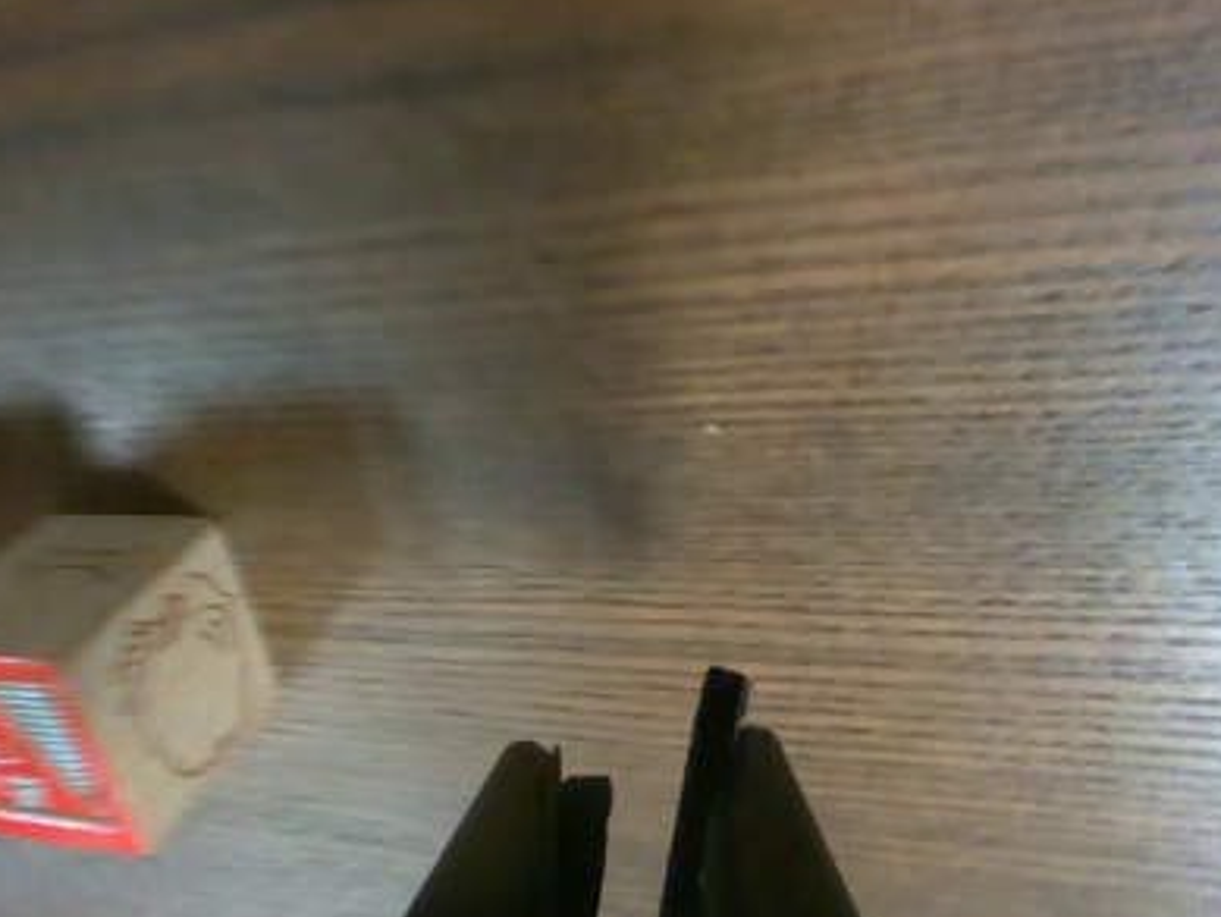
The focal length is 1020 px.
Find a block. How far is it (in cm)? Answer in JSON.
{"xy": [86, 679], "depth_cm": 11.5}
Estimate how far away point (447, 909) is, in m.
0.061
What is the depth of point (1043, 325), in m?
0.093
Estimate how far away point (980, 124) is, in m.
0.087
